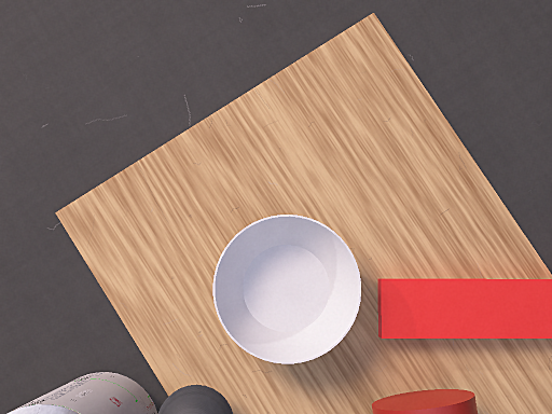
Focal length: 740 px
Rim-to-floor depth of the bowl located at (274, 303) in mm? 27 millimeters
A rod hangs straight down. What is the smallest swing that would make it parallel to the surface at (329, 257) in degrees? 33 deg
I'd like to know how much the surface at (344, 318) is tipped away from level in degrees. 66 deg
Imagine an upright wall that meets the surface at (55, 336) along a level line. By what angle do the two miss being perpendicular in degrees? 0 deg
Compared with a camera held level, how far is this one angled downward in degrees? 84 deg
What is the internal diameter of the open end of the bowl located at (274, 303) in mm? 79 millimeters
